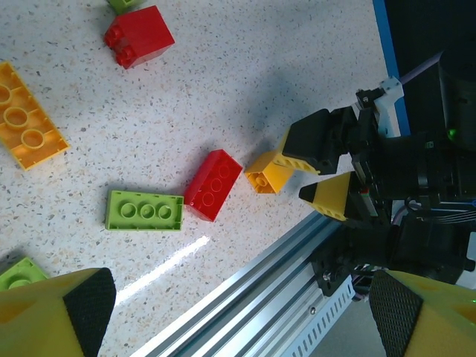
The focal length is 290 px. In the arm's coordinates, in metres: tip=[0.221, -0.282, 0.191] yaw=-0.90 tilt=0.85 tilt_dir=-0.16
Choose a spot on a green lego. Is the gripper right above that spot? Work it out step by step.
Green lego: at (136, 211)
Going straight down, the gripper lands at: (99, 231)
Offset right in the image ~ 0.025 m
Offset up in the image ~ 0.016 m
Image right, in the arm's axes = (cos(yaw), sin(yaw)) = (cos(-0.90), sin(-0.90)) = (0.622, -0.783)
Image up, in the arm's axes = (-sin(yaw), cos(yaw)) = (0.783, 0.622)
Move = offset right * image right + offset up * image up = 0.025 * (0.622, -0.783) + 0.016 * (0.783, 0.622) = (0.028, -0.010) m
Goal = tip + move = (0.221, -0.282) + (0.028, -0.010) = (0.249, -0.292) m
Distance to move = sqrt(0.028**2 + (-0.010)**2) = 0.030 m
Lined up (within 0.02 m)? 0.030 >= 0.02, so no
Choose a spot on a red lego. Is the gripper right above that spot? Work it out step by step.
Red lego: at (139, 36)
Going straight down, the gripper lands at: (99, 231)
Offset right in the image ~ 0.016 m
Offset up in the image ~ 0.152 m
Image right, in the arm's axes = (cos(yaw), sin(yaw)) = (cos(-0.90), sin(-0.90)) = (0.622, -0.783)
Image up, in the arm's axes = (-sin(yaw), cos(yaw)) = (0.783, 0.622)
Move = offset right * image right + offset up * image up = 0.016 * (0.622, -0.783) + 0.152 * (0.783, 0.622) = (0.129, 0.082) m
Goal = tip + move = (0.221, -0.282) + (0.129, 0.082) = (0.350, -0.200) m
Distance to move = sqrt(0.129**2 + 0.082**2) = 0.153 m
Lined up (within 0.02 m)? 0.153 >= 0.02, so no
